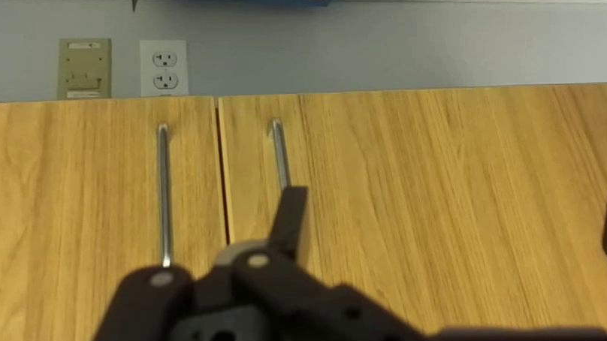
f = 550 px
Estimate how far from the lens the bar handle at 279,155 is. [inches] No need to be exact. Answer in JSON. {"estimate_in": 16}
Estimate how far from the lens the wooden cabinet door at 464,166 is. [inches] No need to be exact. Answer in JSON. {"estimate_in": 17}
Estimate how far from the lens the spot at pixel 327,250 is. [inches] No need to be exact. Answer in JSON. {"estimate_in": 15}
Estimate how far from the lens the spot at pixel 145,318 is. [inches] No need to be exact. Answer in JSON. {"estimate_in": 4}
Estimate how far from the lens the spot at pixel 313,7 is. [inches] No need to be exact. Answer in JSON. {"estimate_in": 36}
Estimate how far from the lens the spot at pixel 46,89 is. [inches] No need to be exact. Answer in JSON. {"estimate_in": 31}
